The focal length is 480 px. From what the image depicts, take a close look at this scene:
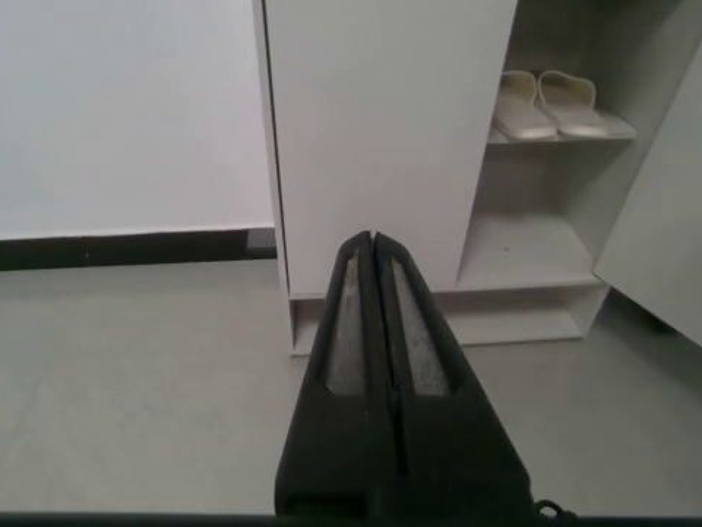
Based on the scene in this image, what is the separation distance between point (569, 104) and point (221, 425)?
673 mm

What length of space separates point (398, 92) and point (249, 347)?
19.07 inches

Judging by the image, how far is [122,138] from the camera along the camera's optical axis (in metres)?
0.783

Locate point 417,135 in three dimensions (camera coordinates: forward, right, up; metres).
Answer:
(0.537, 0.073, 0.142)

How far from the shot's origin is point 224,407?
71.2 cm

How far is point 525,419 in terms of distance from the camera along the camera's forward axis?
0.714m

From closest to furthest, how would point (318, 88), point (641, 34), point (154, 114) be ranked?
point (318, 88) < point (641, 34) < point (154, 114)

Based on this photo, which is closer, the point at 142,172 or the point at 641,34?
the point at 641,34

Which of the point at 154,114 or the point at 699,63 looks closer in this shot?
the point at 699,63

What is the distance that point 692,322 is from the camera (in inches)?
24.79

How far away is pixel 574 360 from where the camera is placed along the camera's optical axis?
0.796 m

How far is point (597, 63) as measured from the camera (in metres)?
0.734

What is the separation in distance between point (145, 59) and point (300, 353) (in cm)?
50.6

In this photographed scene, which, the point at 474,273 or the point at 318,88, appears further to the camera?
the point at 474,273

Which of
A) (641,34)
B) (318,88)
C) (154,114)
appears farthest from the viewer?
(154,114)

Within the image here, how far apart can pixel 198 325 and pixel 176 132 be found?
32.8 centimetres

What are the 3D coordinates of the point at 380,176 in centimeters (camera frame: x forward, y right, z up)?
(56.5, 3.4, 10.2)

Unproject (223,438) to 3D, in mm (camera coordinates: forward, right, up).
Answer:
(677, -184, -250)

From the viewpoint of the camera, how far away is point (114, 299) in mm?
870

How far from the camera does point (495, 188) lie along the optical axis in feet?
2.976

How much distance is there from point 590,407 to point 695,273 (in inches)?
9.83

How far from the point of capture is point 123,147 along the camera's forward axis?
31.21 inches

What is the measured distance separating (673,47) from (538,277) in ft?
1.086
